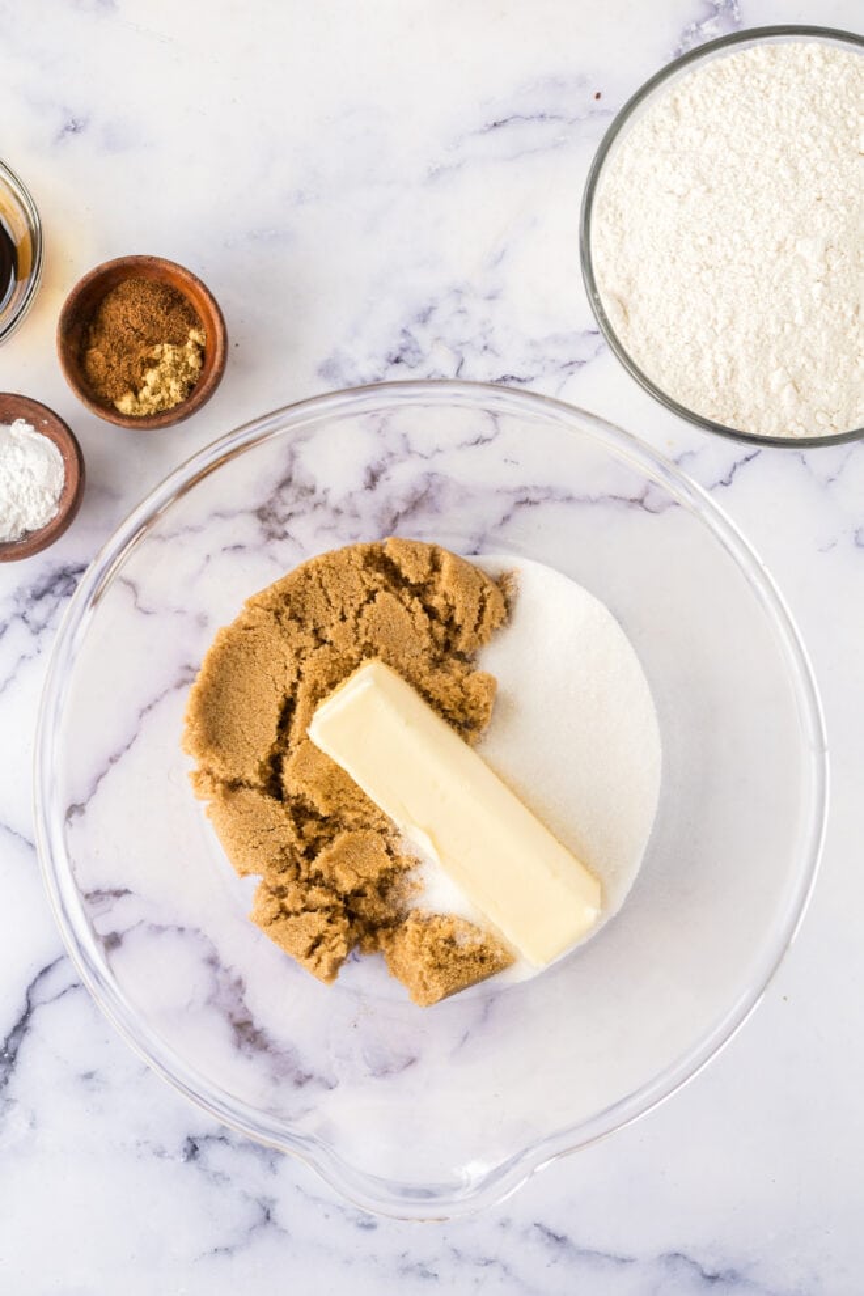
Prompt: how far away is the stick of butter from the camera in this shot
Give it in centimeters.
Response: approximately 49.5 cm

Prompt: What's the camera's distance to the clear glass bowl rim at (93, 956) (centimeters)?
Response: approximately 54.2 cm

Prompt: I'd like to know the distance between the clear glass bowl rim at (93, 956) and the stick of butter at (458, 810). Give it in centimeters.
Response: approximately 14.8 cm

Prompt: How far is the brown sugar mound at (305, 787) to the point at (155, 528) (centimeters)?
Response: approximately 10.9 cm

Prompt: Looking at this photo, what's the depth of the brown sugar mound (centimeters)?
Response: approximately 51.4 cm

